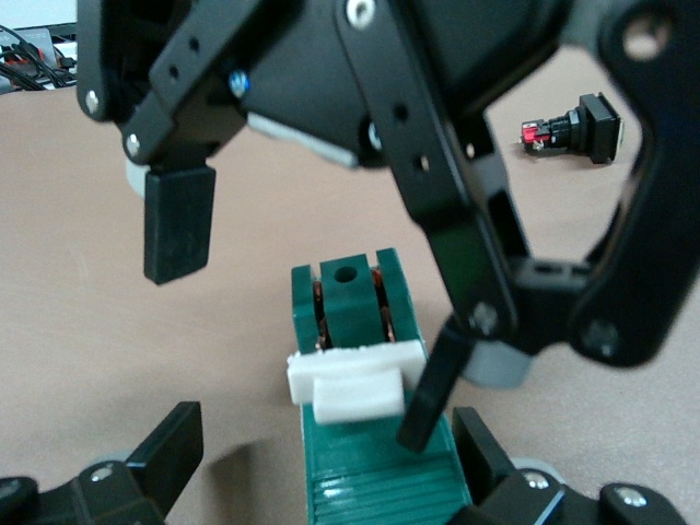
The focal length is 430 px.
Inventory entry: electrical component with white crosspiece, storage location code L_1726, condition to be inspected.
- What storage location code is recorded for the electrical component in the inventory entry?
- L_1726
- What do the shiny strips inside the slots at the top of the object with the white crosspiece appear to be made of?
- The strips appear to be made of copper or a copper-coloured metal.
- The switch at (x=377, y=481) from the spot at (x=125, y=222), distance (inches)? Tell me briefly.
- Close to 10.0 inches.
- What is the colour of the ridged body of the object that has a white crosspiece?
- The ridged body is green.
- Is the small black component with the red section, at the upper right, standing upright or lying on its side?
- Lying on its side
